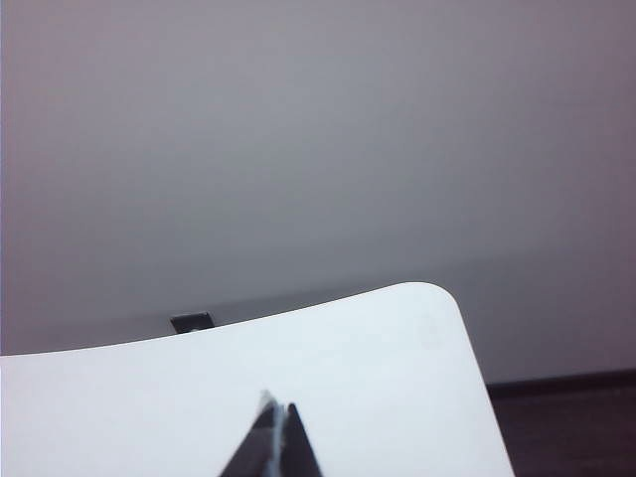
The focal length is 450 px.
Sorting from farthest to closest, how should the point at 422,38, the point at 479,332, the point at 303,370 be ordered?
the point at 479,332
the point at 422,38
the point at 303,370

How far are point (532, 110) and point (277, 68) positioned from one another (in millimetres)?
395

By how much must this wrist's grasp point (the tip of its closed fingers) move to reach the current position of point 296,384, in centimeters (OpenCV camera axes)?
(-1.7, 10.5, 34.3)

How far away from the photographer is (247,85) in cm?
69.6

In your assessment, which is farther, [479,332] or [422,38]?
[479,332]

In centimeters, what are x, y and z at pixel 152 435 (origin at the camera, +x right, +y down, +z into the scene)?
(-16.0, 18.5, 42.4)

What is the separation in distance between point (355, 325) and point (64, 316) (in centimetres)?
82.1

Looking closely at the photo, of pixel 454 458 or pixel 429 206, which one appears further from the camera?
pixel 429 206

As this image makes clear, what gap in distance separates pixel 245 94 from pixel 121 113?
0.207 meters

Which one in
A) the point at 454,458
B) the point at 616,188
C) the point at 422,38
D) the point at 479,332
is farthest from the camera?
the point at 479,332

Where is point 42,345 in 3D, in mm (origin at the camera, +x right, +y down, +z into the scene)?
(-676, 260, 1091)

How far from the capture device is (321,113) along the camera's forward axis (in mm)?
716

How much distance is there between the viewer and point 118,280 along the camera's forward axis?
37.12 inches

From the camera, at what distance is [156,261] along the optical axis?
0.909 metres

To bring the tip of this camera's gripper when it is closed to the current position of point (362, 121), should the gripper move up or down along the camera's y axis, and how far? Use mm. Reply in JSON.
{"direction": "up", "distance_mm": 221}

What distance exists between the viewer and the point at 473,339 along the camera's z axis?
1.022 m

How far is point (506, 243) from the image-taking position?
860 millimetres

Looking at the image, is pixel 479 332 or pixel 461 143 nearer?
pixel 461 143

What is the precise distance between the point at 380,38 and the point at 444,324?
1.381 feet

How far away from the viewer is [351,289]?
93.8 cm

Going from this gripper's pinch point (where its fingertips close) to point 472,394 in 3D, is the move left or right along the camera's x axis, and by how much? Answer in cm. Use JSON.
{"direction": "right", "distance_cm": 13.8}

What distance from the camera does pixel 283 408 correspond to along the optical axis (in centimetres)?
41.9

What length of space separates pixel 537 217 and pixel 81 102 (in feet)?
2.613

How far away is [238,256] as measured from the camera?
0.895 m

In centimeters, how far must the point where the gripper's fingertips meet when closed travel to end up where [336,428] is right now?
32.4

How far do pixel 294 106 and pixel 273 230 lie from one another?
243mm

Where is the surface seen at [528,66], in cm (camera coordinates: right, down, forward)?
(29.8, -24.9, 66.2)
